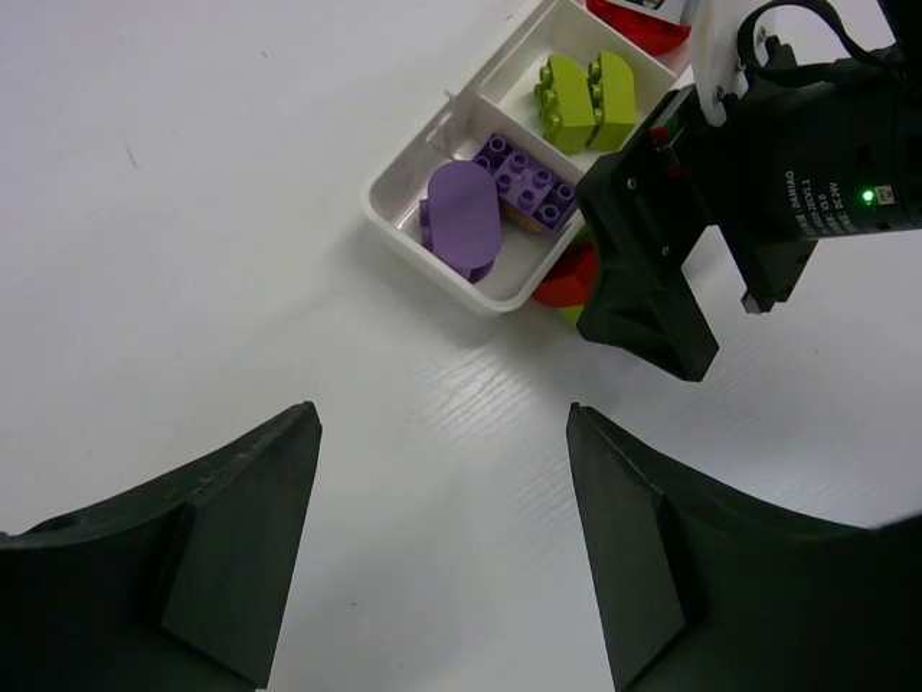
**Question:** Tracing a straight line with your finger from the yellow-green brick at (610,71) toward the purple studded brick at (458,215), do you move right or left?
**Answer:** Left.

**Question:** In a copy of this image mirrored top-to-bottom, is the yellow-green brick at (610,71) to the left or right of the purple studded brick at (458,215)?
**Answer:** Right.

